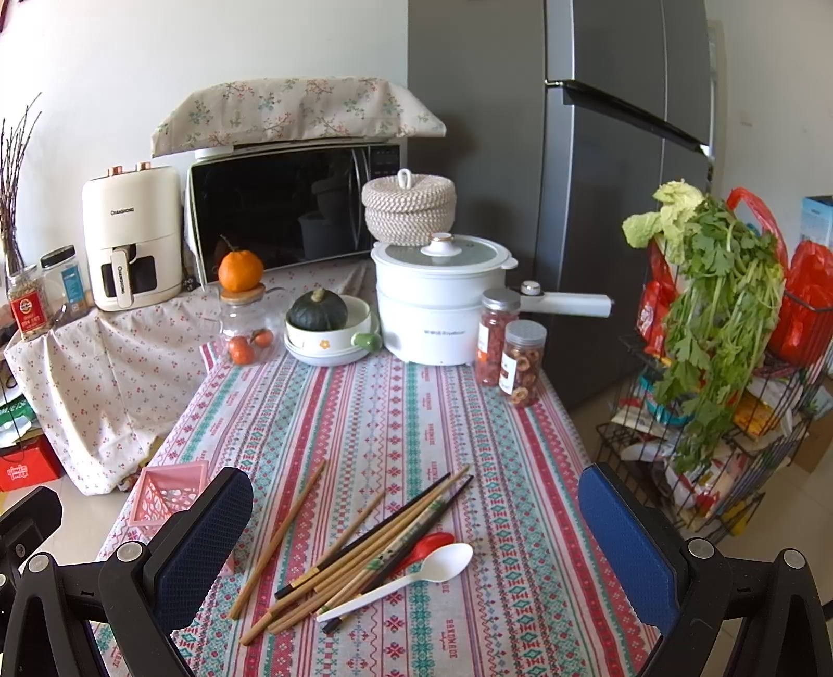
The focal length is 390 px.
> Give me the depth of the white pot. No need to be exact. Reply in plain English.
Looks like 58 cm.
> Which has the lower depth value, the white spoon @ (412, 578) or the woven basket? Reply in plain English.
That's the white spoon.
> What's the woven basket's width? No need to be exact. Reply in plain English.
About 16 cm across.
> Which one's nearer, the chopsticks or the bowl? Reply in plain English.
I'd say the chopsticks.
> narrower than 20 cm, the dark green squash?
yes
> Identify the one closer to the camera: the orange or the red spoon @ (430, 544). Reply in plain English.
The red spoon is the nearer one.
